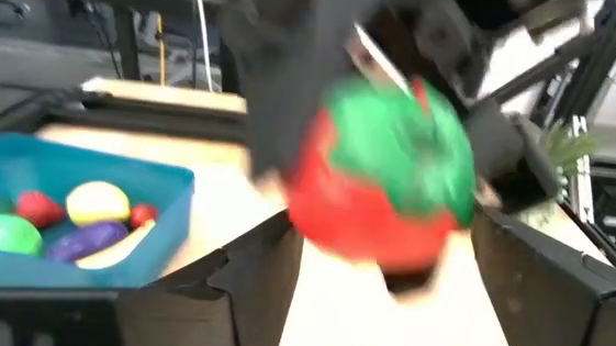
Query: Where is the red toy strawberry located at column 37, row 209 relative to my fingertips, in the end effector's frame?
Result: left: 28.4 cm, down: 9.0 cm and forward: 17.3 cm
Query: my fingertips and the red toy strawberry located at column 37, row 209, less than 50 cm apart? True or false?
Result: true
